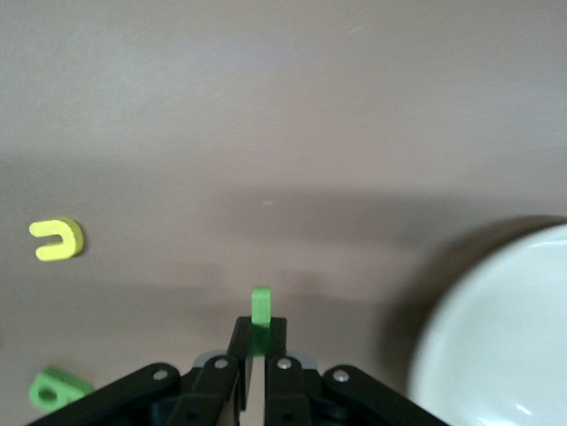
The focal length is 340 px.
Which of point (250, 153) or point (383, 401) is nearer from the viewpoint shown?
point (383, 401)

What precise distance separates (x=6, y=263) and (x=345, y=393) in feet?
0.699

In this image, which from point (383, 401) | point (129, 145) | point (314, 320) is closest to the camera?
point (383, 401)

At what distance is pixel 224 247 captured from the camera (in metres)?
0.204

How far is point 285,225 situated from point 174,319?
3.58 inches

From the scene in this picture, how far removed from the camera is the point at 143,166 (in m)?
0.195

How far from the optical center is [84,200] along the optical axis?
197 mm

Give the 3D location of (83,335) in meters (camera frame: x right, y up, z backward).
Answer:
(-0.127, -0.076, -0.213)

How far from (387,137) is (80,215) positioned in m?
0.183

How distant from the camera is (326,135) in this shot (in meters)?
0.193

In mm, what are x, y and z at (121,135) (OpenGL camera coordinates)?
(-92, 44, -191)

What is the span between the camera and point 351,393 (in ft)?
0.332

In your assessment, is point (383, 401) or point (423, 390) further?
point (423, 390)

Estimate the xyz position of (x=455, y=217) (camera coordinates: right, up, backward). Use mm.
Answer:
(101, -2, -203)

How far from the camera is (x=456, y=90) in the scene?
19.0 centimetres

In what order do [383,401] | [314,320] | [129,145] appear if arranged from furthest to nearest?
[314,320] > [129,145] > [383,401]

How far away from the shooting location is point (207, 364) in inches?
4.63

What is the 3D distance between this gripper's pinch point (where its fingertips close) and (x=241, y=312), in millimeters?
51

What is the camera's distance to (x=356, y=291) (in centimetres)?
21.0

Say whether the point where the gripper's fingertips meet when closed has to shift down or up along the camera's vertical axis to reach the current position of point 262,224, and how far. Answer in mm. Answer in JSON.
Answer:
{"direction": "up", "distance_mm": 54}

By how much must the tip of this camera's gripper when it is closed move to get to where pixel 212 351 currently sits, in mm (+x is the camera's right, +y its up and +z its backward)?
(-32, -21, -37)

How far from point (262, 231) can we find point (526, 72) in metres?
0.172

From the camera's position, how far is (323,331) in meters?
0.215

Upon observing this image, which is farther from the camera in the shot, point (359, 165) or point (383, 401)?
point (359, 165)

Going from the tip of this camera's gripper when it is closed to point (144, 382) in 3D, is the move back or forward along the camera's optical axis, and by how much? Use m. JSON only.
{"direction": "back", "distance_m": 0.058}

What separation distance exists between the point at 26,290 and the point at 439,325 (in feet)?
0.813

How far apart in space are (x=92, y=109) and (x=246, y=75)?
8.8 centimetres
